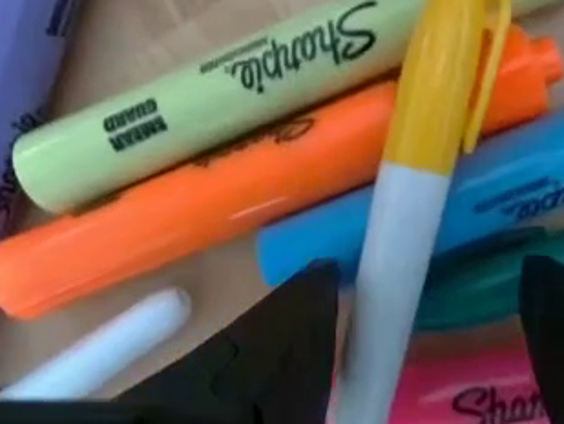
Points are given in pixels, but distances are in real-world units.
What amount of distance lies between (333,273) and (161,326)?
50 millimetres

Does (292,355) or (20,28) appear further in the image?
(20,28)

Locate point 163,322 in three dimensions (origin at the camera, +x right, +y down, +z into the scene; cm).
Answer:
(-2.5, 2.4, 13.3)

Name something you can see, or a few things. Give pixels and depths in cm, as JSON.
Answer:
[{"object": "yellow-capped white marker", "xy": [411, 185], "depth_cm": 9.2}]

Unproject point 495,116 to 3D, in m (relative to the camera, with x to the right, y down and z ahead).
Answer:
(0.039, -0.018, 0.103)

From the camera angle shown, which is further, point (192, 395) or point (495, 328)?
point (495, 328)

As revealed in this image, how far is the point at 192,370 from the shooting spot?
0.067 m

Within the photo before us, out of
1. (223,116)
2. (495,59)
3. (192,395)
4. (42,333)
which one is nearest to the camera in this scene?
(192,395)

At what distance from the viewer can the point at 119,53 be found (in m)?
0.135

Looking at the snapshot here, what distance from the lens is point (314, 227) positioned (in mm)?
111

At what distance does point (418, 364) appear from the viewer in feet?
0.384

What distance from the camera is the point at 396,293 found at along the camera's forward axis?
9.5 cm

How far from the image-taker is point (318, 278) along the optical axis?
3.70 inches

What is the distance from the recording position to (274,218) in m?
0.119

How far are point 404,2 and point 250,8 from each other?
0.122 feet

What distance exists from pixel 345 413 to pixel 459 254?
36 mm

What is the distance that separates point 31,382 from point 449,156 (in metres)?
0.105

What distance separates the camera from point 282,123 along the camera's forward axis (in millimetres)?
115
